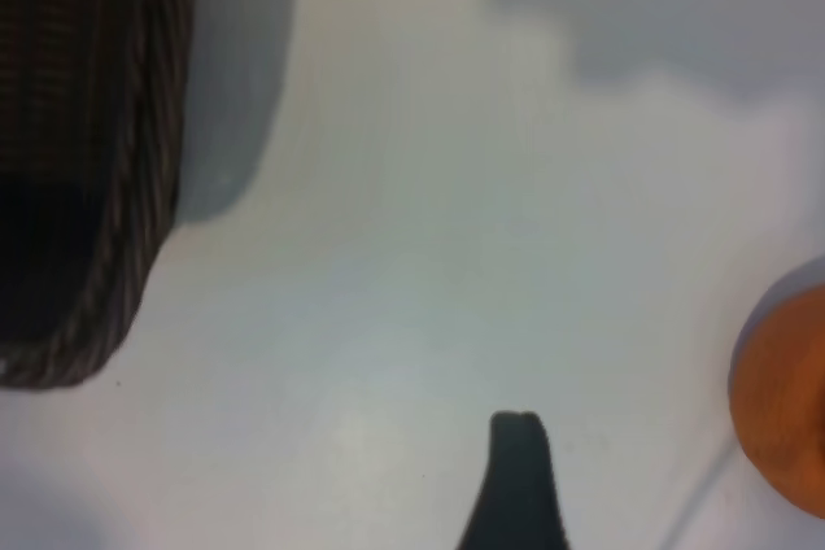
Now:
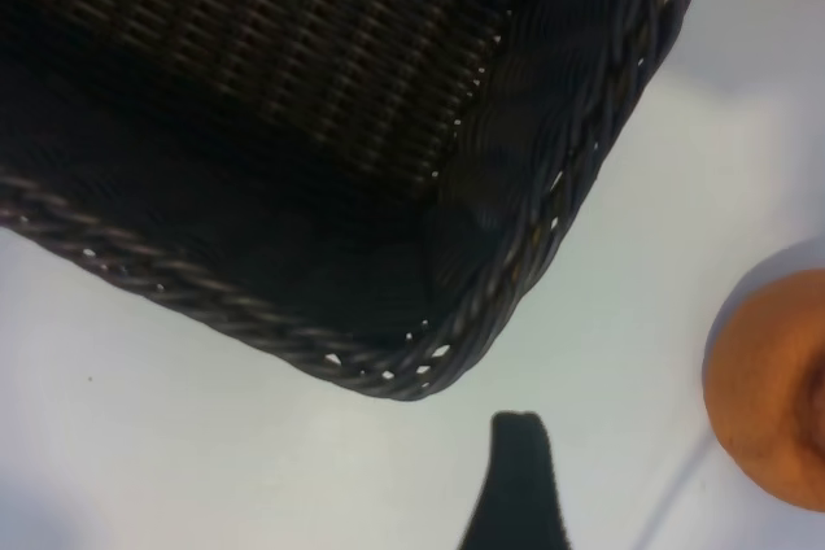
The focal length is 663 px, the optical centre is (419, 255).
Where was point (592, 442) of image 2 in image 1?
[614, 450]
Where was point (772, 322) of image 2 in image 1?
[800, 333]
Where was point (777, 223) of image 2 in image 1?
[806, 233]
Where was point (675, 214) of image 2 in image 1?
[702, 222]
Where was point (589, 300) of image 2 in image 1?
[613, 307]
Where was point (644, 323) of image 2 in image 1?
[668, 331]
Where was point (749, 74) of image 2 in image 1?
[779, 82]
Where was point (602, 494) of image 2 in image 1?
[623, 503]
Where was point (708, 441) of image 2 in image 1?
[733, 452]
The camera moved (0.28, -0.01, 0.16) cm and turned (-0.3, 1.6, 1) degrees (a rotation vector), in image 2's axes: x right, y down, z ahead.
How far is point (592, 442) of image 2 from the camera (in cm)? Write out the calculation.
In image 1: (614, 450)
Lens distortion: small
With the camera's turn undone = (614, 450) rotated by (0.3, -1.6, -1) degrees = (597, 441)
Shift in x = 597 - 592 = 5 px, too small to triangulate
Depth ≈ 32.4 cm
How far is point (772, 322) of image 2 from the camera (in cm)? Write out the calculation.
In image 1: (800, 333)
Lens distortion: small
With the camera's turn undone = (800, 333) rotated by (0.3, -1.6, -1) degrees = (777, 322)
Shift in x = 777 - 772 = 5 px, too small to triangulate
Depth ≈ 30.3 cm
